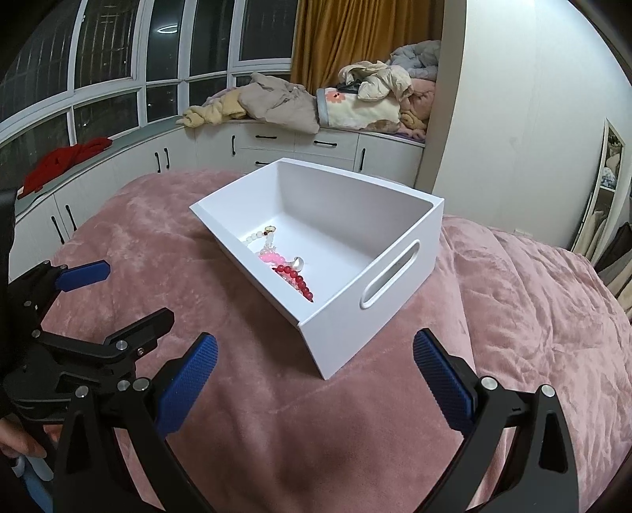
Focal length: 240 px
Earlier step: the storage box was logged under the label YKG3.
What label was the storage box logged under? YKG3
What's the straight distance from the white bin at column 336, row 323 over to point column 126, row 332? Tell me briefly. Straight-line distance, the white bin at column 336, row 323 to point column 126, row 332: 0.137 m.
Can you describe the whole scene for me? A white open box with some beaded items inside sits on a pink plush bedspread, with black gripper jaws with blue pads in the foreground. Behind it are white cabinets under a curved row of windows, with piles of cloth and bedding on top and a gold-brown curtain. A tall mirror leans against the pale wall on the right.
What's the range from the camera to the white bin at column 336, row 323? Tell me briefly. The depth of the white bin at column 336, row 323 is 0.167 m.
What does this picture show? It shows a bedroom where black grippers with blue pads are in front of a white box of beaded items on a pink bed.
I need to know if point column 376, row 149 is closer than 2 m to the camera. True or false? True.
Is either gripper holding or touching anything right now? No, the blue-padded jaws look open and empty.
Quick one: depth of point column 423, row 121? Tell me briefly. The estimated depth of point column 423, row 121 from the camera is 1.108 m.
